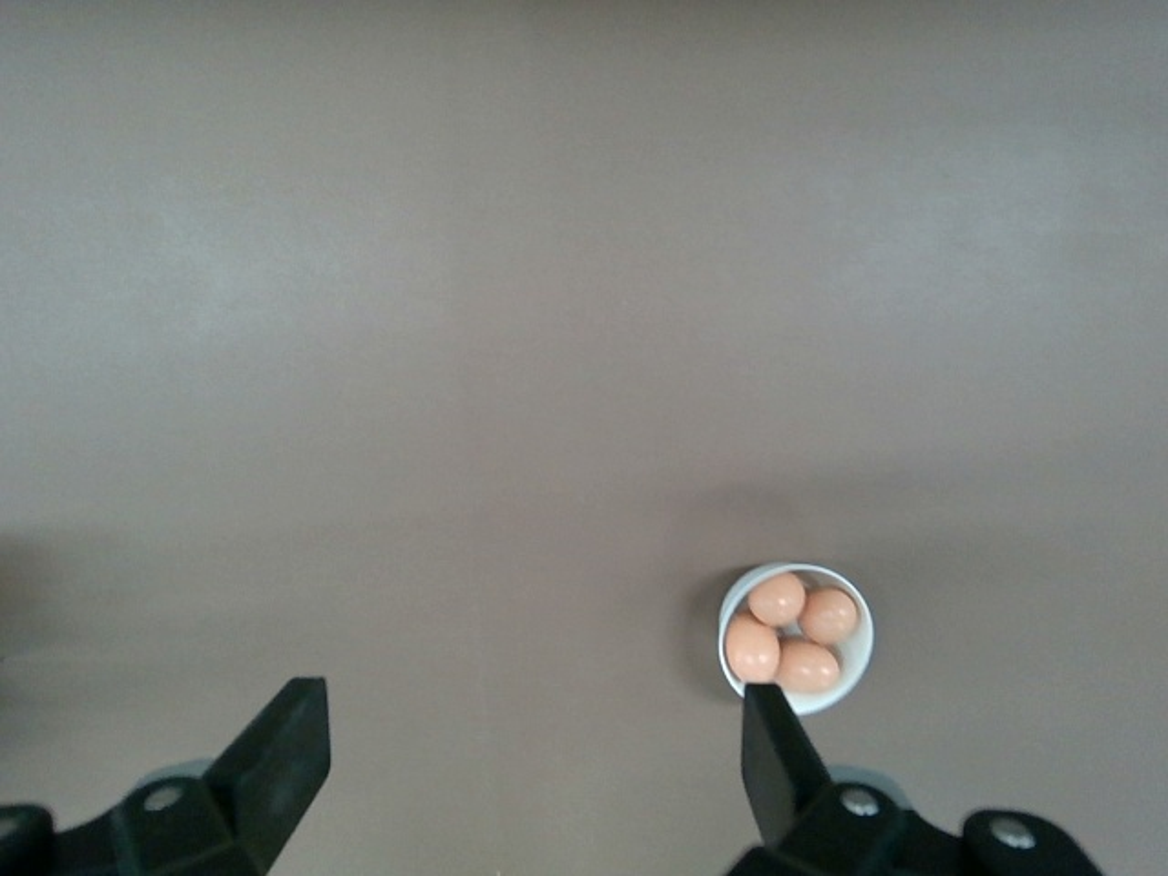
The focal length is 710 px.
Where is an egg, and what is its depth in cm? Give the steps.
Location: (776, 601)
Edges: (752, 614), (803, 588)
Span in the image = √((803 - 752)² + (614 - 588)²) = 57 px
Physical span ≈ 4.3 cm
Depth = focal length × physical span / span in the image = 710 × 4.3 / 57 = 53.6 cm
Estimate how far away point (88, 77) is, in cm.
48.7
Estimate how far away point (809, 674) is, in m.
0.533
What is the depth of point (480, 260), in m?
0.521
